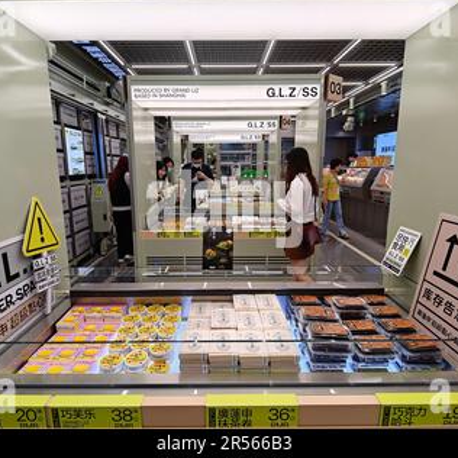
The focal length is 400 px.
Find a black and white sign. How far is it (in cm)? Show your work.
Location: (226, 92)
Edge pixels: (132, 93), (319, 92)
Apparent span = √((319 − 132)² + (93 − 92)²) = 187 px
Physical span ≈ 169.9 cm
Depth = focal length × physical span / apparent span = 400 × 169.9 / 187 = 363.4 cm
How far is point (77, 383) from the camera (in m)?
1.479
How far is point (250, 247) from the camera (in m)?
3.960
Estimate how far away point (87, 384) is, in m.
1.473
